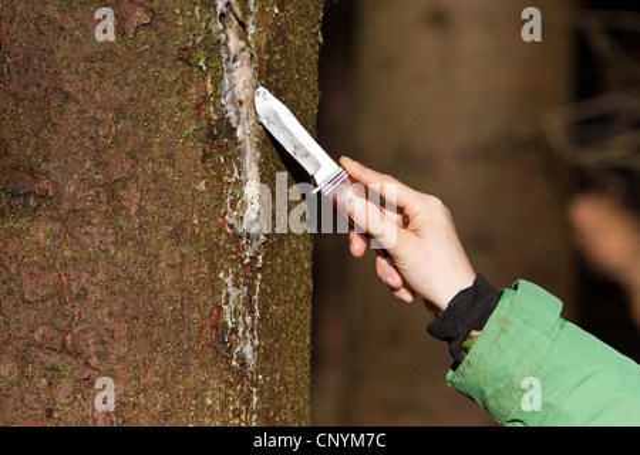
Estimate, in the real 3D scene, the distance from the black knit cuff located at (465, 316) to pixel (121, 344).
1. 0.12 meters
2. 0.27 meters
3. 1.24 meters
4. 0.57 meters
2
Report the depth value at the black knit cuff.
1. 0.85 meters
2. 0.59 meters
3. 1.23 meters
4. 0.41 meters
1
camera to pixel (238, 373) distance pls
1. 0.81 meters
2. 1.16 meters
1
How far away from the viewer does pixel (121, 344) sit?
1. 3.40 meters
2. 0.79 meters
3. 1.64 meters
2
I'd like the distance from the camera to pixel (148, 263).
1. 0.48 meters
2. 0.79 meters
2
